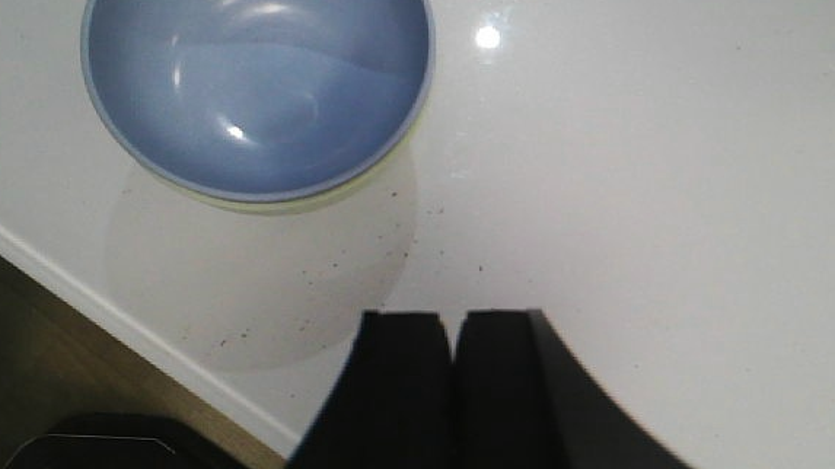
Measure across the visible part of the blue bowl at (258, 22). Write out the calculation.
Physical size ≈ 13.4 cm
Edge pixels: (82, 45), (432, 45)
Size in the image = 432 - 82 = 350 px
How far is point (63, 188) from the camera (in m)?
0.33
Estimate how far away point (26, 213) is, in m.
0.33
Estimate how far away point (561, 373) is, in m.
0.10
